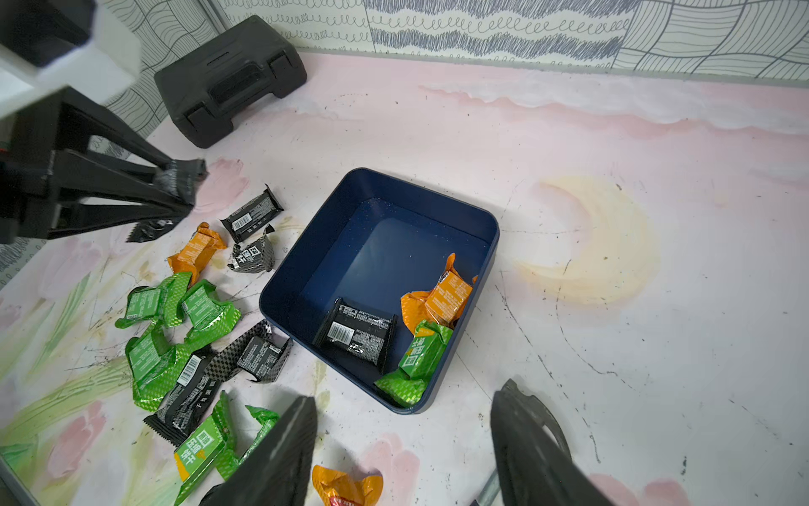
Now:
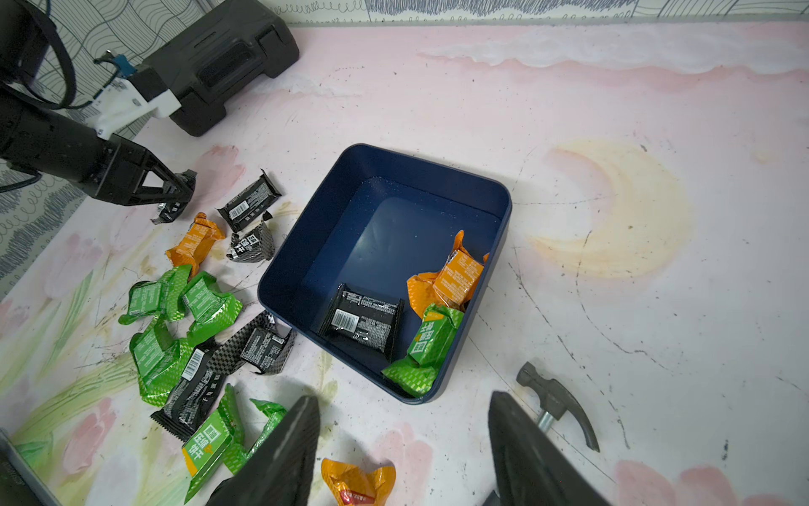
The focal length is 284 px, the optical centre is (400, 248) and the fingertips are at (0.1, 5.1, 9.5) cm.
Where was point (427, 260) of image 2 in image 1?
[421, 279]
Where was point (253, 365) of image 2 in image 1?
[249, 373]
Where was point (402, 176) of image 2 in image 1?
[400, 199]
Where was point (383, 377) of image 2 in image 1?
[375, 388]
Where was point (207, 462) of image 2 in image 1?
[199, 468]
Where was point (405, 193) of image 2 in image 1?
[402, 215]
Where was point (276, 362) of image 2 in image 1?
[272, 371]
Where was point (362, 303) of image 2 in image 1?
[358, 317]
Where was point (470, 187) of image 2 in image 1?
[461, 213]
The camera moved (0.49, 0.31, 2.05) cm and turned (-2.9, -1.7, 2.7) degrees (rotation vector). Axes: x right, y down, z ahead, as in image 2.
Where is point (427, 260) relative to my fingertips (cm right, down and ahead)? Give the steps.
In image 1: (421, 279)
Lens distortion: small
Without the rotation = (421, 279) rotated by (2.9, 1.7, -2.7) degrees = (430, 263)
Shift in x = 430 − 427 = 3 px, too small to triangulate
Depth by eye ≈ 29.5 cm
Right of the camera ≈ 2.9 cm
Down from the camera ≈ 1.1 cm
Offset = (right, down, depth) − fingertips = (2.9, 1.1, 29.5) − (0.1, 5.1, 9.5) = (2.8, -4.0, 20.0) cm
Would closing now pinch that exact spot? no
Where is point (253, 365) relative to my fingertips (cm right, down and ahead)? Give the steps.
In image 1: (249, 373)
Lens distortion: small
Without the rotation = (249, 373) rotated by (2.9, 1.7, -2.7) degrees = (268, 361)
Shift in x = 268 − 253 = 15 px
Pixels from centre = 268 − 400 = -132 px
Depth = (focal length × move right − pixels from centre × move ahead) / shift = (284 × 0.49 − (-132) × 2.05) / 15 = (139.16 − (-270.6)) / 15 = 409.76 / 15 = 27.3 cm
Right of the camera ≈ -14.1 cm
Down from the camera ≈ 10.5 cm
Offset = (right, down, depth) − fingertips = (-14.1, 10.5, 27.3) − (0.1, 5.1, 9.5) = (-14.2, 5.4, 17.8) cm
Would closing now pinch that exact spot? no
